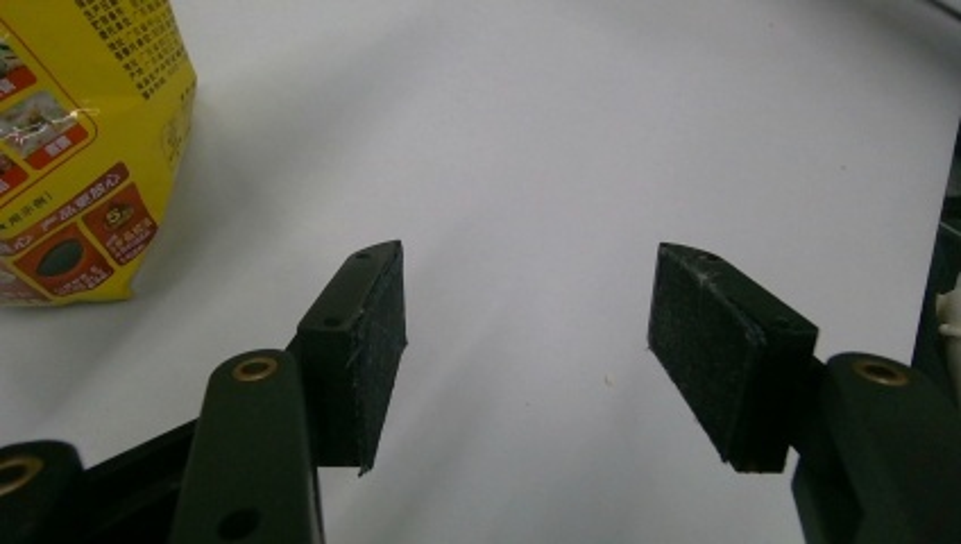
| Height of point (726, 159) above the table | 0.0 cm |
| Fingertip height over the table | 7.0 cm |
